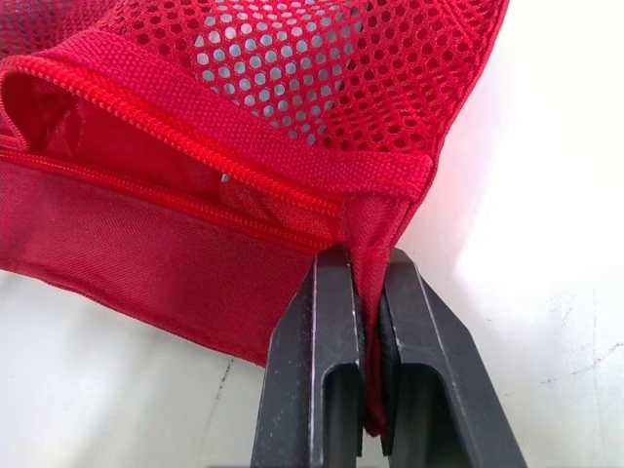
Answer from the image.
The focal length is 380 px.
Tell me the distance from the viewpoint to pixel (64, 153).
~4.6 inches
Which of these is closer to the viewer: pixel (147, 122) or pixel (62, 337)?
pixel (147, 122)
Which of the two, pixel (360, 409) or pixel (252, 292), is further from the camera?
pixel (252, 292)
For the log: distance between pixel (360, 409) and pixel (147, 122)?
~2.9 inches
Quick one: depth of pixel (366, 38)?
~4.1 inches
If you stretched a string from pixel (64, 153) straight to pixel (202, 439), how long would it be?
~3.7 inches
